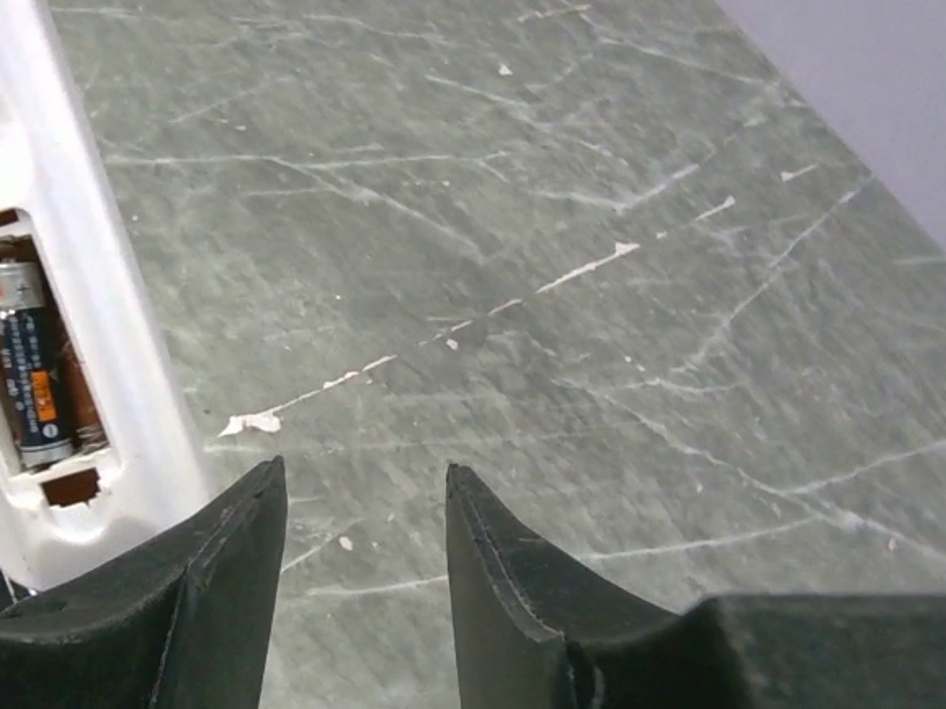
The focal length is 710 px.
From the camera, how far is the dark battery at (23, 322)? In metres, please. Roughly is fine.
about 0.14 metres
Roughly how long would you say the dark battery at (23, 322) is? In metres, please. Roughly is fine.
about 0.04 metres
